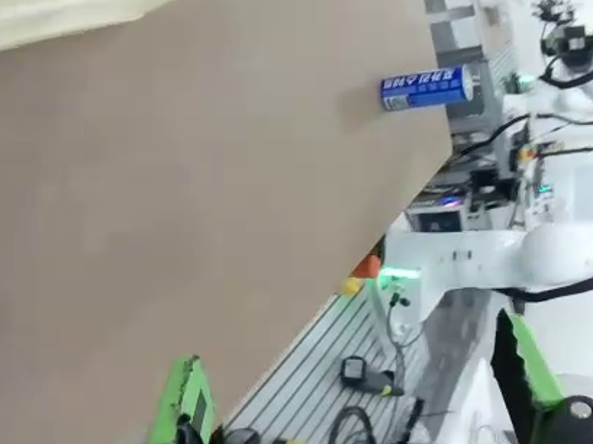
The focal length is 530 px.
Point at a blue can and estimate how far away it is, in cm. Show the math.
Position in the image: (424, 89)
Endpoints: (382, 94), (475, 82)
Apparent span = sqrt((475 - 382)^2 + (94 - 82)^2) = 94 px
Physical span ≈ 14.0 cm
Distance = focal length * physical span / apparent span = 530 * 14.0 / 94 = 78.9 cm
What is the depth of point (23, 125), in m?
0.29
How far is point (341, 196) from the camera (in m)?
0.64
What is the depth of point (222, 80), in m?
0.46
